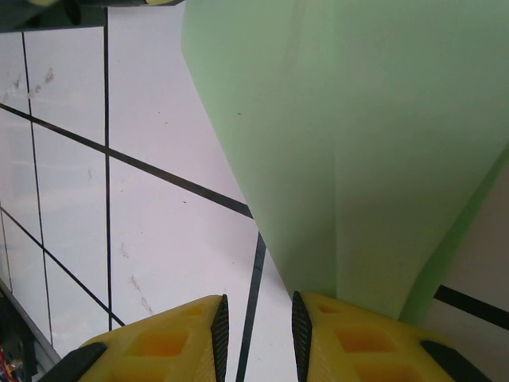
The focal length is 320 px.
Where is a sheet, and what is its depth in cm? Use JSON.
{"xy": [358, 143], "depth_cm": 8.0}
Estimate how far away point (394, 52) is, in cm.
7.2
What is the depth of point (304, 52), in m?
0.09
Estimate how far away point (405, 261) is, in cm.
7.9
